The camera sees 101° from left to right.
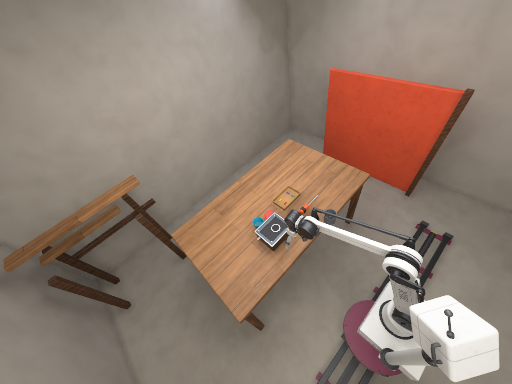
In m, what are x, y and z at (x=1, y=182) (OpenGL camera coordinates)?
(-1.930, 0.072, -1.596)

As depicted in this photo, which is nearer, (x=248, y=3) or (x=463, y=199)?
(x=248, y=3)

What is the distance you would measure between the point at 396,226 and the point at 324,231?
1794 mm

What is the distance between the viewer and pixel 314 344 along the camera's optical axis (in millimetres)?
1831

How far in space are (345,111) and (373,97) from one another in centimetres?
36.3

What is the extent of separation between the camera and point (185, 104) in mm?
2283

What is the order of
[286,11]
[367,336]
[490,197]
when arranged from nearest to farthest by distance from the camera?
1. [367,336]
2. [490,197]
3. [286,11]

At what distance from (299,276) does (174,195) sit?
1.830 meters

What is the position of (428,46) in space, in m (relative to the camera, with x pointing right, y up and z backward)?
(1.527, 1.288, -1.863)

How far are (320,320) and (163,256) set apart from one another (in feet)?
6.336

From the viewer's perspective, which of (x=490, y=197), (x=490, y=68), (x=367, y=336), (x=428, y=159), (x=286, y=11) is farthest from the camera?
(x=286, y=11)

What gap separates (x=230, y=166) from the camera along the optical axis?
3.229 meters

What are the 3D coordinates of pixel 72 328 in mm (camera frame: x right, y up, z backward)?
(-1527, -1136, -1751)

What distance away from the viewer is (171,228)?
2899 millimetres

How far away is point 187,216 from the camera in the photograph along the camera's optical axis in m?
2.981

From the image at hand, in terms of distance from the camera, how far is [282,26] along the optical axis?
265.9 centimetres

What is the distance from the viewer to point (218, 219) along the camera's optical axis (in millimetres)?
1865

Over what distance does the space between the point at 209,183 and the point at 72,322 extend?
2.001m

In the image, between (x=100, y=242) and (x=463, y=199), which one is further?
(x=463, y=199)

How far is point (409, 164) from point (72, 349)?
3.525 metres

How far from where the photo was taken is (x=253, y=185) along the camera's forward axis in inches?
80.43

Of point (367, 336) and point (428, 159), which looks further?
point (428, 159)

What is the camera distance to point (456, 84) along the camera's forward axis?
188.8 cm
